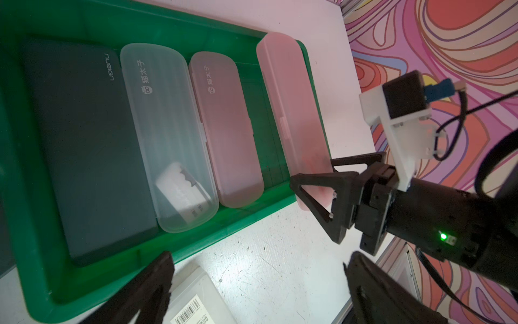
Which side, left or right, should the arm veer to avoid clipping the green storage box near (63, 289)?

right

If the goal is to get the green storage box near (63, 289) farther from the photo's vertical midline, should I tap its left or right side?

right

